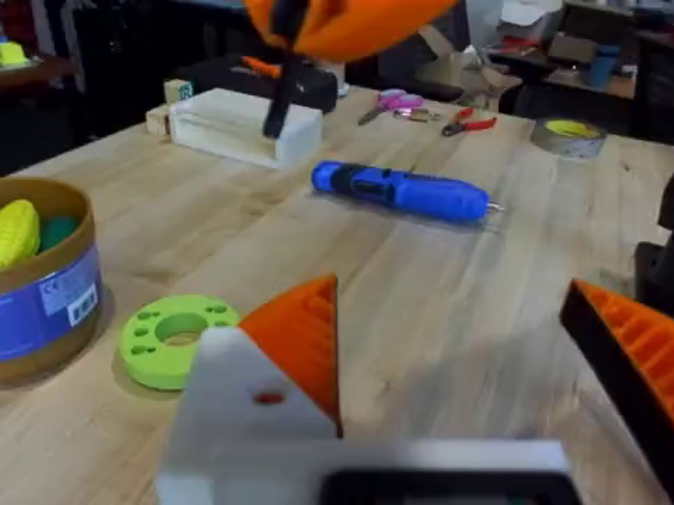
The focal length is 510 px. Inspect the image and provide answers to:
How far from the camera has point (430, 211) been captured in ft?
1.879

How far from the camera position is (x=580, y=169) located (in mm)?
735

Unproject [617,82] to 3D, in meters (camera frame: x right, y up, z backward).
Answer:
(1.024, 0.624, -1.887)

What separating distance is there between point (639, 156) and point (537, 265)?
41.2 cm

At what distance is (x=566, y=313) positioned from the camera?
7.51 inches

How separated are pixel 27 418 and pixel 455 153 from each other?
2.057 feet

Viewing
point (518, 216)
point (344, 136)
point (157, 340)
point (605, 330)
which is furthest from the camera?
point (344, 136)

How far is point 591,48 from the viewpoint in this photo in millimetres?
1890

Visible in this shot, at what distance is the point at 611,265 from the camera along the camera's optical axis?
0.527 meters

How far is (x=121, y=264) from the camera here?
18.78 inches

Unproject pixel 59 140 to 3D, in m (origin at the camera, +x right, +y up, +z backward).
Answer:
(-1.561, 0.628, -2.868)

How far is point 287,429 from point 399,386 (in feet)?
0.847

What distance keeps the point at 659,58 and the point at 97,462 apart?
1.629 m

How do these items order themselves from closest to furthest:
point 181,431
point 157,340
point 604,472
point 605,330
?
point 181,431
point 605,330
point 604,472
point 157,340

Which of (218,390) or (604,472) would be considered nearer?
(218,390)

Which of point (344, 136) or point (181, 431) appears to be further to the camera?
point (344, 136)

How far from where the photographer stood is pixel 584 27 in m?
1.925

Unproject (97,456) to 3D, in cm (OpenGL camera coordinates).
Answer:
(-14.7, -12.5, -31.0)

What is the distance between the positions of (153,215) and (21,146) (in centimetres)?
272.9

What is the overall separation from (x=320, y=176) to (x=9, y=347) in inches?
14.63

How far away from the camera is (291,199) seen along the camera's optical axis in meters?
0.606

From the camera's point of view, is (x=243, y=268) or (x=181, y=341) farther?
(x=243, y=268)

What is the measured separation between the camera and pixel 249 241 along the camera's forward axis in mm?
523
